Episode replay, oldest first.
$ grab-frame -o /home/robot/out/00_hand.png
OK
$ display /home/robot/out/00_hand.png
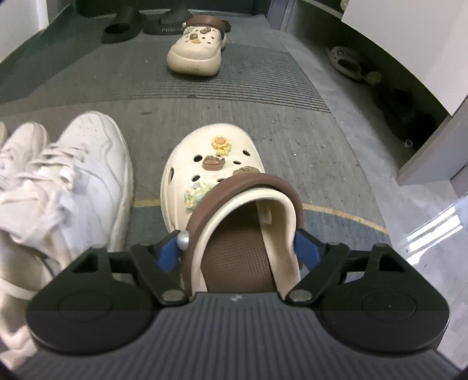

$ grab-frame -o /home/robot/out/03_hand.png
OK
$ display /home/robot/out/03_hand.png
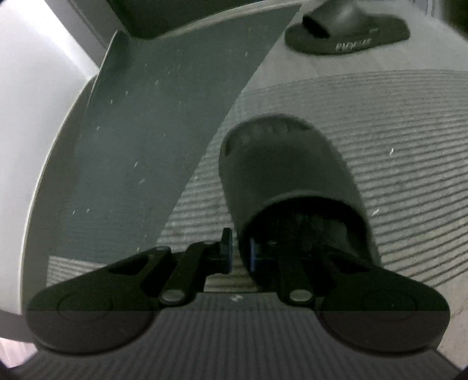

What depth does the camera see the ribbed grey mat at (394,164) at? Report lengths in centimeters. 21.0cm.
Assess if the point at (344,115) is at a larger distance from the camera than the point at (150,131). No.
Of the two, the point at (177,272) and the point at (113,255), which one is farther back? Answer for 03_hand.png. The point at (113,255).
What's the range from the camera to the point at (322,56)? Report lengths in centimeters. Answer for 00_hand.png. 61.5cm.
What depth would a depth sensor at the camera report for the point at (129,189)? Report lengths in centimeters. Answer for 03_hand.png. 32.6cm.
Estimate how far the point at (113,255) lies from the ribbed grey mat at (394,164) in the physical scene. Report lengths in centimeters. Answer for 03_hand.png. 40.3cm.
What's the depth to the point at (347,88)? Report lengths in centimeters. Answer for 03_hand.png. 28.4cm.
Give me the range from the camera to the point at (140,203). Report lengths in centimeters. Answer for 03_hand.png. 30.3cm.
